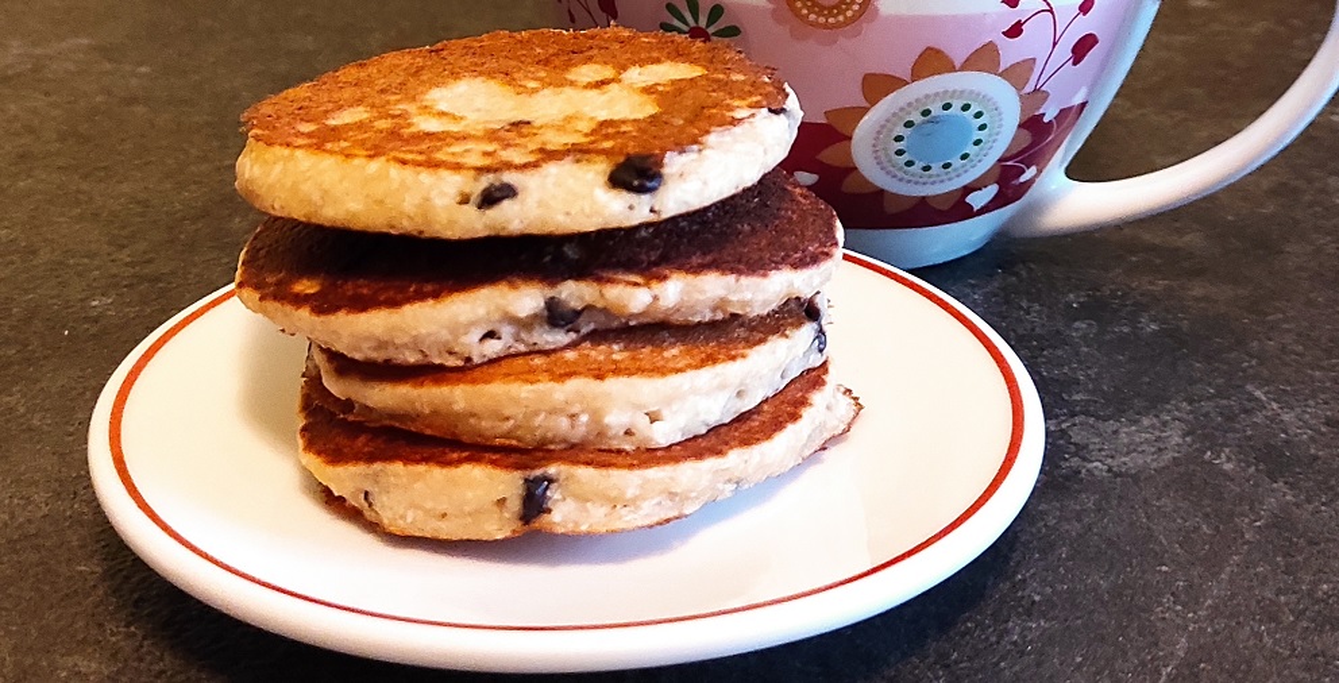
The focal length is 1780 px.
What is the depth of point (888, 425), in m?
0.334
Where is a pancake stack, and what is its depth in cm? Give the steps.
Location: (544, 282)
Edges: (253, 239), (825, 320)
Apparent span = √((825 − 253)² + (320 − 239)²) = 578 px
Physical span ≈ 9.6 cm
Distance from the camera = focal length × physical span ÷ apparent span = 1780 × 9.6 ÷ 578 = 29.6 cm
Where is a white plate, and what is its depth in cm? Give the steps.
Location: (555, 586)
Edges: (110, 518), (1027, 492)
Apparent span = √((1027 − 110)² + (518 − 492)²) = 917 px
Physical span ≈ 15.4 cm
Distance from the camera = focal length × physical span ÷ apparent span = 1780 × 15.4 ÷ 917 = 29.9 cm
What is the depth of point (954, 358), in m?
0.349
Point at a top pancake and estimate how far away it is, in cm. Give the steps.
Location: (517, 134)
Edges: (238, 162), (797, 114)
Apparent span = √((797 − 238)² + (162 − 114)²) = 561 px
Physical span ≈ 9.4 cm
Distance from the camera = focal length × physical span ÷ apparent span = 1780 × 9.4 ÷ 561 = 29.8 cm
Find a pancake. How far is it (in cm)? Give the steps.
Location: (536, 280)
Edges: (244, 304), (840, 251)
Apparent span = √((840 − 244)² + (304 − 251)²) = 598 px
Physical span ≈ 9.9 cm
Distance from the camera = focal length × physical span ÷ apparent span = 1780 × 9.9 ÷ 598 = 29.5 cm
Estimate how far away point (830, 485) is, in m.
0.315
